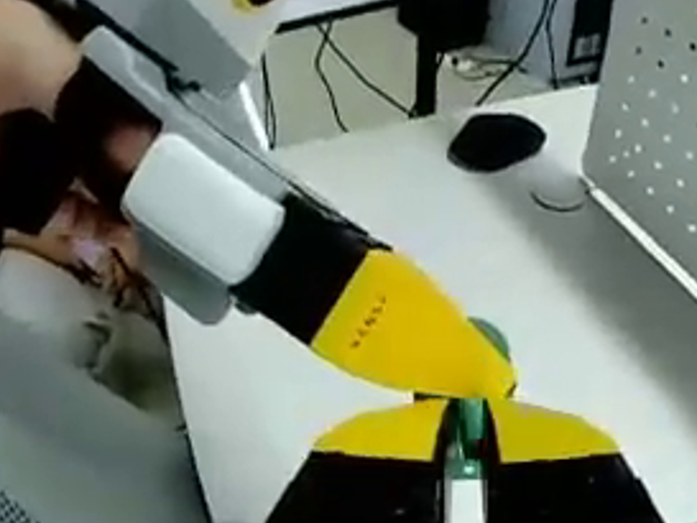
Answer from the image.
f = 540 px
The estimated depth of point (394, 338) from the camera is 12 cm.
Seen from the camera, point (672, 213) lies at a depth of 37 cm.
The estimated depth of point (682, 95) from the camera is 32 cm.
Along the camera's viewing axis, point (476, 261) is 42 cm out.
For point (680, 417) versus point (494, 80), the deeper object is point (494, 80).
The estimated distance from point (680, 417) to point (254, 258) is 31 cm.
From the viewpoint of this photo, point (254, 258) is 12 cm away.
